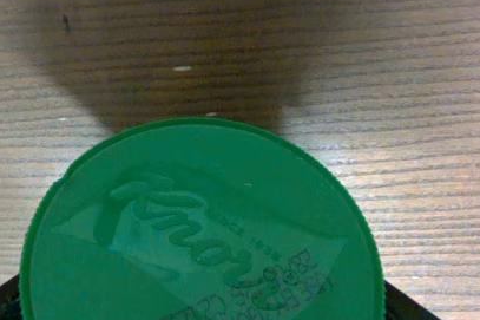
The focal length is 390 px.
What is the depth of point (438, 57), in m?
0.115
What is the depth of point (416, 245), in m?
0.141
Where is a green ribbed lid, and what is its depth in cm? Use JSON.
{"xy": [202, 255], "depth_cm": 6.8}
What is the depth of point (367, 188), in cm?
13.3
